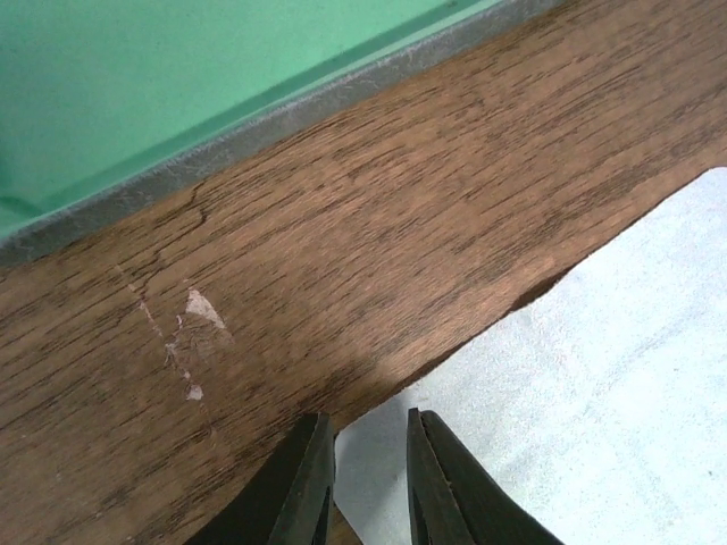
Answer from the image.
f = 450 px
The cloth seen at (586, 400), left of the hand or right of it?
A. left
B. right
B

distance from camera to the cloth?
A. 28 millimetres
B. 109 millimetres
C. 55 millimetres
B

